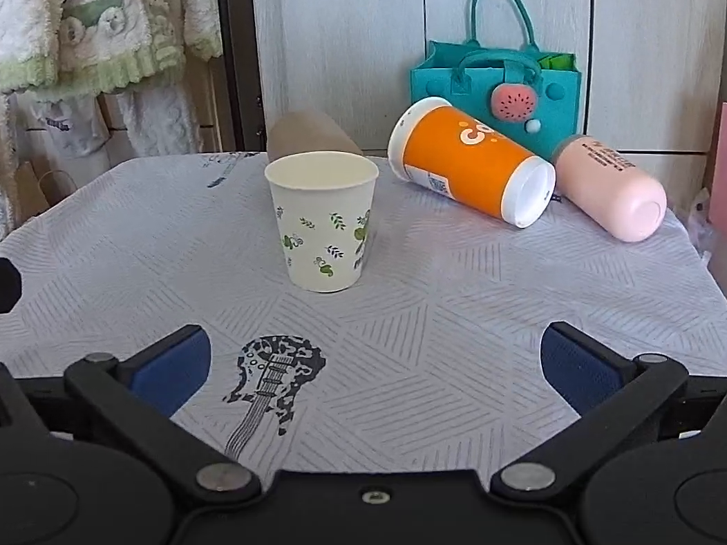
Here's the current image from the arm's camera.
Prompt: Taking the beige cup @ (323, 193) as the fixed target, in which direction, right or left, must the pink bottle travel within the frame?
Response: left

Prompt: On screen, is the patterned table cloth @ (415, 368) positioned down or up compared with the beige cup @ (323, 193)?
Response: down

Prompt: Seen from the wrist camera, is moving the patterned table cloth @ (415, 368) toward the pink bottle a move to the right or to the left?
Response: right

